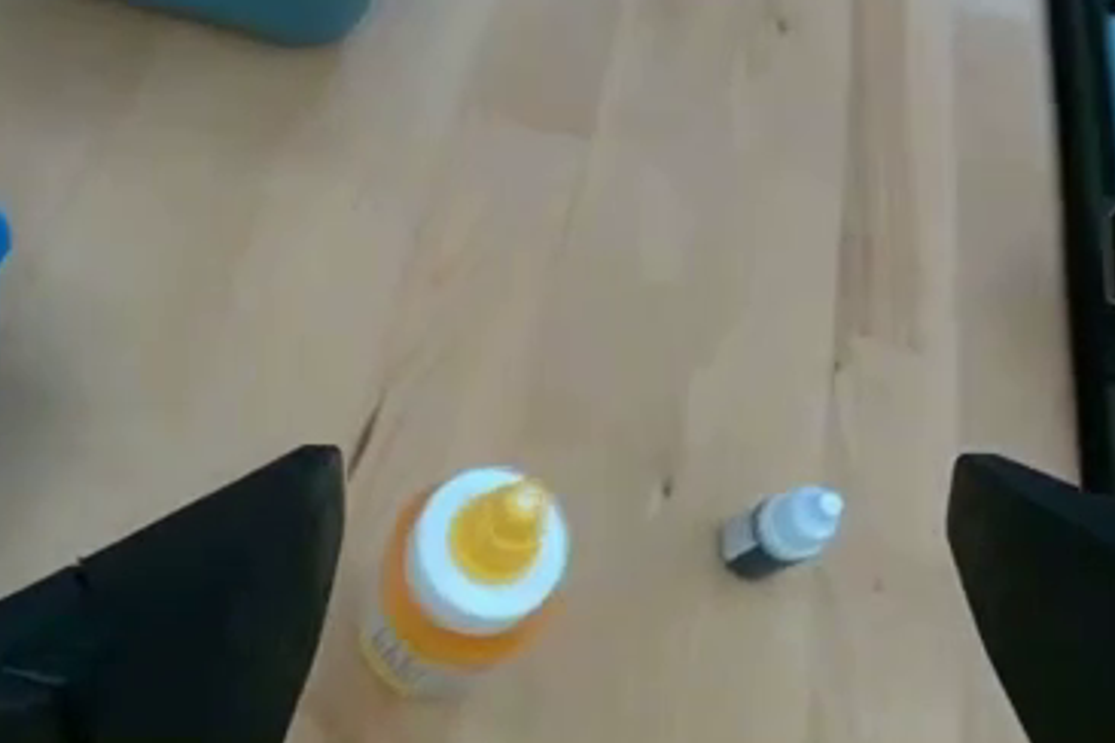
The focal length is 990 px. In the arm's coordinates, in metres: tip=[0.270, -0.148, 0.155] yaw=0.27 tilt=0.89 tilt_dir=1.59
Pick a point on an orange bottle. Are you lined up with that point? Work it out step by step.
Orange bottle: pixel (476, 549)
Where the gripper would land if lowered straight down: (492, 622)
Offset right in the picture: about -0.005 m
Offset up in the picture: about 0.011 m
Picture right, in the arm's axes = (cos(yaw), sin(yaw)) = (cos(0.27), sin(0.27)) = (0.964, 0.267)
Picture up, in the arm's axes = (-sin(yaw), cos(yaw)) = (-0.267, 0.964)
Move = offset right * picture right + offset up * picture up = -0.005 * (0.964, 0.267) + 0.011 * (-0.267, 0.964) = (-0.008, 0.009) m
New position = tip + move = (0.270, -0.148) + (-0.008, 0.009) = (0.262, -0.139) m
Distance to move = sqrt((-0.008)^2 + 0.009^2) = 0.012 m
Lined up (within 0.02 m)? 0.012 < 0.02, so yes
